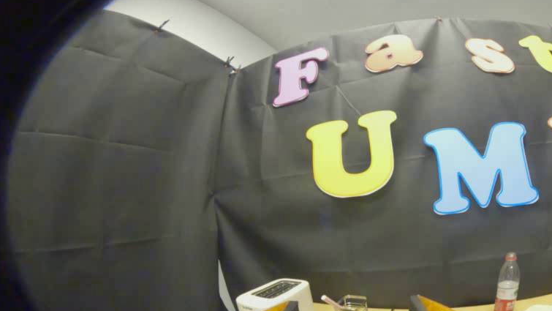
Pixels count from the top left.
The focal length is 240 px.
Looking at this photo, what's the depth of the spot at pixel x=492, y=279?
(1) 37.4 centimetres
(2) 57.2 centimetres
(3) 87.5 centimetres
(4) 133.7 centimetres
1
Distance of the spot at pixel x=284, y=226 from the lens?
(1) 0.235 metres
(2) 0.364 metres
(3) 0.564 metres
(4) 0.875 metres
4
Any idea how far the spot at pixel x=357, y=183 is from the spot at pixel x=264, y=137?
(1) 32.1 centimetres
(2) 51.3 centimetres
2
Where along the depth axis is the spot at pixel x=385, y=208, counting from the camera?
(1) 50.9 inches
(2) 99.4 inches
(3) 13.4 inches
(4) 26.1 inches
4
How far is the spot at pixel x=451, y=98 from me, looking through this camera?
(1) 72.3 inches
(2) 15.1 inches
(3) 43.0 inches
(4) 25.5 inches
4
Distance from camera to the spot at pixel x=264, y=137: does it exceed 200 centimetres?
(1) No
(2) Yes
1
